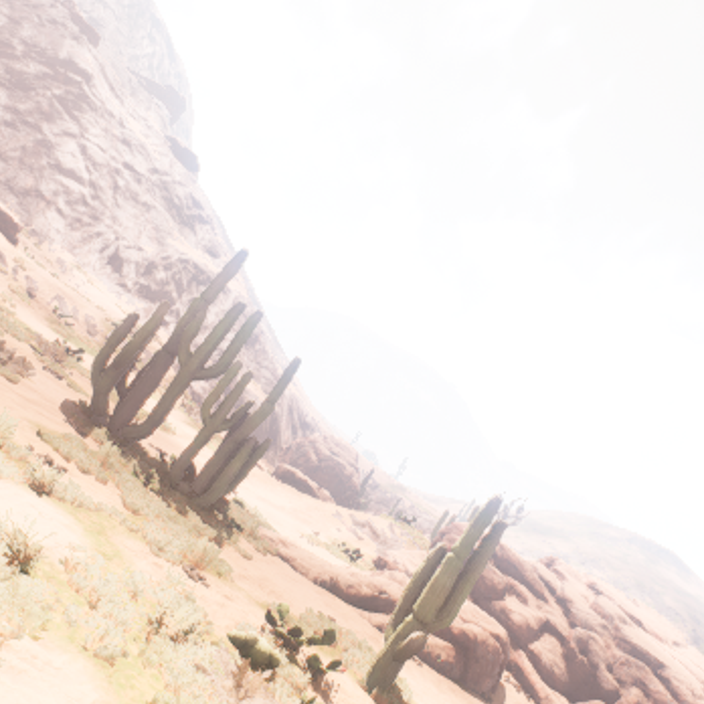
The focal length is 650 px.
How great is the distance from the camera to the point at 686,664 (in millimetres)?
23029

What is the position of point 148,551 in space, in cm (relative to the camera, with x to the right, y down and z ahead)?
(-273, 260, 936)

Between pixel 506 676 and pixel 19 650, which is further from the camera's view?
pixel 506 676

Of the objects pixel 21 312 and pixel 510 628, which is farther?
pixel 21 312

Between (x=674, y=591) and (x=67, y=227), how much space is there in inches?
2860

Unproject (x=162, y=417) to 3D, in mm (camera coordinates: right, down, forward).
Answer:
(-4581, 1461, 16378)

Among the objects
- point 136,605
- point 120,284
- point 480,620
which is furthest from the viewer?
point 120,284

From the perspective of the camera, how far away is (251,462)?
49.3 feet

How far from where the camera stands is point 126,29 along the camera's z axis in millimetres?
73975

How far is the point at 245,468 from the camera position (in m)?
15.0

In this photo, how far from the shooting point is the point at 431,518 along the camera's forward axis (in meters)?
64.0

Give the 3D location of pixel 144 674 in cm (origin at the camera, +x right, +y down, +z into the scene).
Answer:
(-184, 282, 636)

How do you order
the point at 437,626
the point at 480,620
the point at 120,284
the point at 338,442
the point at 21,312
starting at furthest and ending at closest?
the point at 338,442 → the point at 120,284 → the point at 21,312 → the point at 480,620 → the point at 437,626

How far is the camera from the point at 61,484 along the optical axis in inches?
360

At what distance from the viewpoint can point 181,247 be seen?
1979 inches

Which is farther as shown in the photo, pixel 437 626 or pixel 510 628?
pixel 510 628

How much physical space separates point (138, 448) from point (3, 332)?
6.06 m

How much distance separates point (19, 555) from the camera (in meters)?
6.55

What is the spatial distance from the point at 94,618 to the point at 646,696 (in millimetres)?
19218

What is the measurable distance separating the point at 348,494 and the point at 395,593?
28.8 metres

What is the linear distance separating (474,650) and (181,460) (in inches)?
335

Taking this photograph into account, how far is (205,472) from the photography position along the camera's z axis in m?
14.7

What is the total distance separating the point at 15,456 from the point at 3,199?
34.9m
